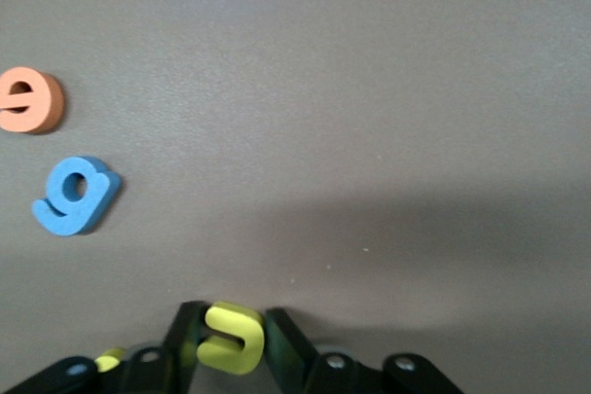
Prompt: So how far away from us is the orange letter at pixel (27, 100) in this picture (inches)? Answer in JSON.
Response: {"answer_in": 6.2}

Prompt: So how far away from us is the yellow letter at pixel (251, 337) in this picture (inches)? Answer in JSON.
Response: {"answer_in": 5.9}

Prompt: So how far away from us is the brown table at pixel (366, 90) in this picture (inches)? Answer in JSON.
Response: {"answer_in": 5.8}

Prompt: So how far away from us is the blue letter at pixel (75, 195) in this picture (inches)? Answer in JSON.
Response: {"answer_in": 6.4}

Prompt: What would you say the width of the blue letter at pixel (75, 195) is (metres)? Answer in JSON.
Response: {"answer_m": 0.026}

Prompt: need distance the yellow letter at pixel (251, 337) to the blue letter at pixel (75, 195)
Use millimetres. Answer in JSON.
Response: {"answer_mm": 90}

